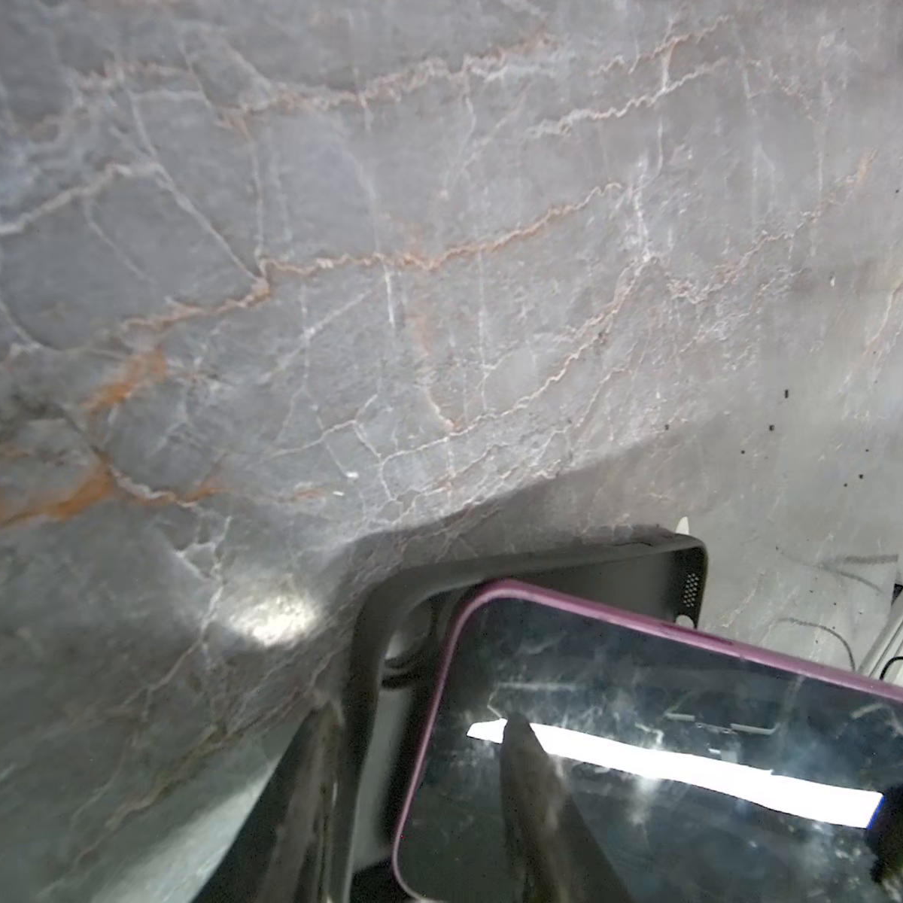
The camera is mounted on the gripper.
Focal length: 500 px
> Looking at this frame, how far are the fingertips from the phone?
A: 1.6 inches
B: 6.6 inches
C: 3.2 inches
C
